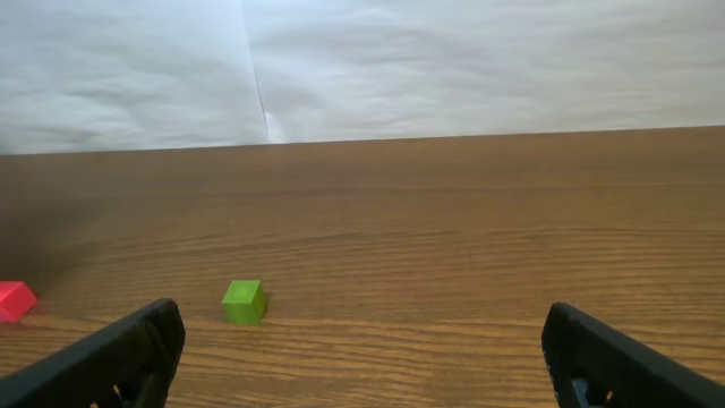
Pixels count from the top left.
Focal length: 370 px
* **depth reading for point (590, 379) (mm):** 73
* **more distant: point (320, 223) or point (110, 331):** point (320, 223)
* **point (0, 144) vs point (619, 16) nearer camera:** point (619, 16)
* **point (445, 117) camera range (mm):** 606
